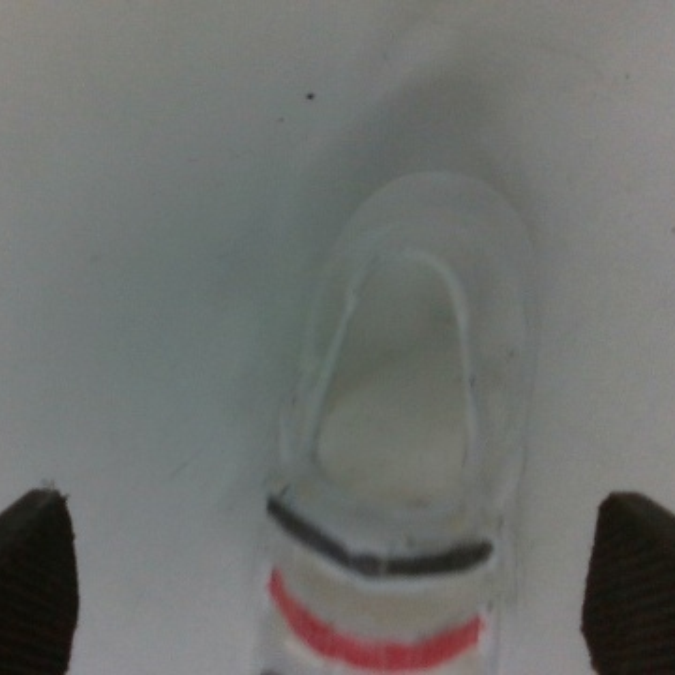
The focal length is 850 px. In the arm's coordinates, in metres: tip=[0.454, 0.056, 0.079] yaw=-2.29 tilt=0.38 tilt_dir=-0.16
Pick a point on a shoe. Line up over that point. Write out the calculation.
Shoe: at (404, 432)
Where the gripper would land: (370, 482)
Error right in the image ~ 0.008 m
Error up in the image ~ 0.011 m
Image right, in the arm's axes = (cos(yaw), sin(yaw)) = (cos(-2.29), sin(-2.29)) = (-0.659, -0.752)
Image up, in the arm's axes = (-sin(yaw), cos(yaw)) = (0.752, -0.659)
Move = error right * image right + error up * image up = 0.008 * (-0.659, -0.752) + 0.011 * (0.752, -0.659) = (0.003, -0.013) m
New position = tip + move = (0.454, 0.056) + (0.003, -0.013) = (0.457, 0.043) m
Distance to move = sqrt(0.003**2 + (-0.013)**2) = 0.013 m
Lined up before moving (within 0.02 m)? 0.013 < 0.02, so yes
